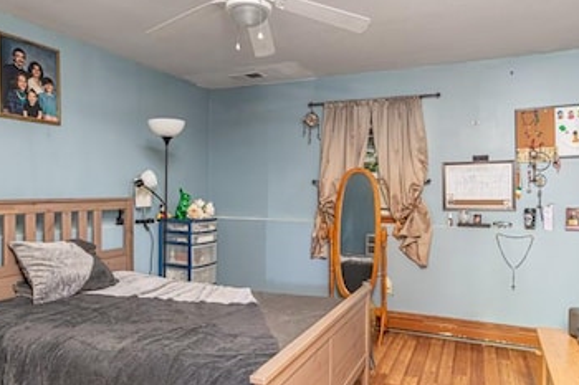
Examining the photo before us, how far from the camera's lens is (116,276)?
3.12 meters

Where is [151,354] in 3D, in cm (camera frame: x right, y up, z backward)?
(-56, -66, -177)

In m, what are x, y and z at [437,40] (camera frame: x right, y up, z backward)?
(1.10, 1.13, -3.29)

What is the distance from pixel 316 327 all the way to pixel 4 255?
201cm

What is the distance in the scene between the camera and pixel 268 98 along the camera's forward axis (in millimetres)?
4701

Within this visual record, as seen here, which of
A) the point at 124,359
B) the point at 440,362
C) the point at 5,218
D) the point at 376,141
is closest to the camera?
the point at 124,359

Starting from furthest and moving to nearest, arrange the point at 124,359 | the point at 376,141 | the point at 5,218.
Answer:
the point at 376,141 > the point at 5,218 > the point at 124,359

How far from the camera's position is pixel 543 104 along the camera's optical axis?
3.61 m

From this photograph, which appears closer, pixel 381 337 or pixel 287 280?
pixel 381 337

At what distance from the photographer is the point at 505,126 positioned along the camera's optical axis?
373 cm

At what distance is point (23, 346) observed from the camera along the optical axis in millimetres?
1973

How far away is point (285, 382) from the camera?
168 centimetres

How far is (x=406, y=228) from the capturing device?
4.00m

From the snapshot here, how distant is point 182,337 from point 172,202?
2587 mm

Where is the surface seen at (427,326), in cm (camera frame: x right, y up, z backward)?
(125, -121, -395)

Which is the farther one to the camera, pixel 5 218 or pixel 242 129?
pixel 242 129

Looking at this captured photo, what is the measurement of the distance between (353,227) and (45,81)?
8.72 ft

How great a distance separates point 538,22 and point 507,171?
1257 mm

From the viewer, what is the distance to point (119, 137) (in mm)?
3747

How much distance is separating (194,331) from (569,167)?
3.18m

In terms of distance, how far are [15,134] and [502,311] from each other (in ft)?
13.0

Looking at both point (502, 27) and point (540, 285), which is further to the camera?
point (540, 285)

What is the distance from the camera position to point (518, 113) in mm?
3685
